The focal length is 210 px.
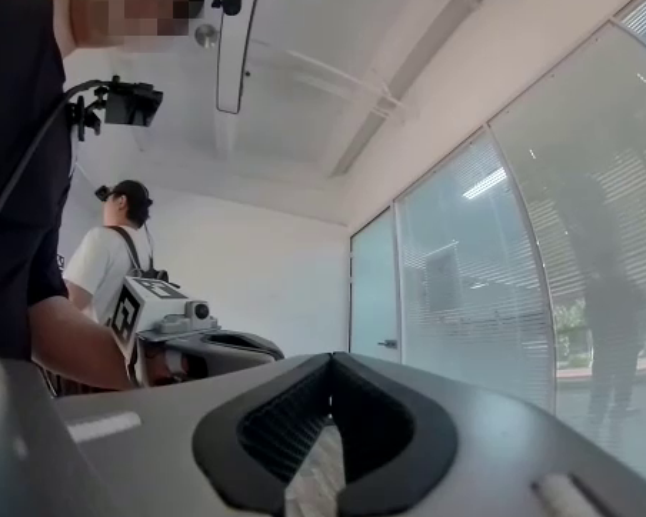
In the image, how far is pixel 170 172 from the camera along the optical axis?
7.056ft

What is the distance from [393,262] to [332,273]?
33.31 inches

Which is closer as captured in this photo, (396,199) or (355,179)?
(396,199)

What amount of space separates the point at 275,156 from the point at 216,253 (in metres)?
1.45

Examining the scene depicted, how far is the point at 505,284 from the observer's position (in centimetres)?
85.1

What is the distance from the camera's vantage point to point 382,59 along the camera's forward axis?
4.578 feet

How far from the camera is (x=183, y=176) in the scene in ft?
7.18

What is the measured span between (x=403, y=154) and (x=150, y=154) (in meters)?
2.89

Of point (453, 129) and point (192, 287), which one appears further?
point (192, 287)

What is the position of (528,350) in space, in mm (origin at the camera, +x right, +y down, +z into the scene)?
(878, 415, 682)

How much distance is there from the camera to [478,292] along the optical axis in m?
0.99

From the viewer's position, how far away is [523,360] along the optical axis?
689mm

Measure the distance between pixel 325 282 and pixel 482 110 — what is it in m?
2.03

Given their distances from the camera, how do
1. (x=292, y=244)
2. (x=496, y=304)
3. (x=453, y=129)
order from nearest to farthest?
(x=496, y=304) → (x=453, y=129) → (x=292, y=244)

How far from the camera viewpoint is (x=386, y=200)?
1908 millimetres

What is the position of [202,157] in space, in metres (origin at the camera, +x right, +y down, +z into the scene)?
(-1.487, -1.210, 2.322)

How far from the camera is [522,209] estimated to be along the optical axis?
30.42 inches

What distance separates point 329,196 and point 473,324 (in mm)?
2193

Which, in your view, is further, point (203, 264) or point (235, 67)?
point (203, 264)

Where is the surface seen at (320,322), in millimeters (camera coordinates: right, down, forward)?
(-26, 657, 2203)

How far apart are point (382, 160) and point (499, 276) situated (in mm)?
1634

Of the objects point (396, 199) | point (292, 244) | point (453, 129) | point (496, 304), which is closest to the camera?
point (496, 304)

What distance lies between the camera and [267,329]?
2039mm
